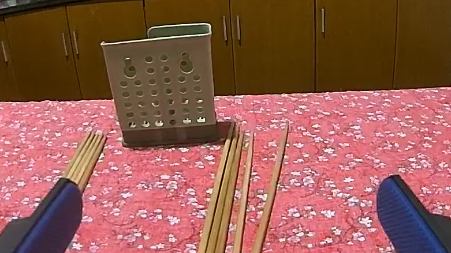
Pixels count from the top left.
the perforated holder span across: 128 mm
the perforated holder @ (160,78) ↔ the wooden chopstick @ (279,161) distance: 172 mm
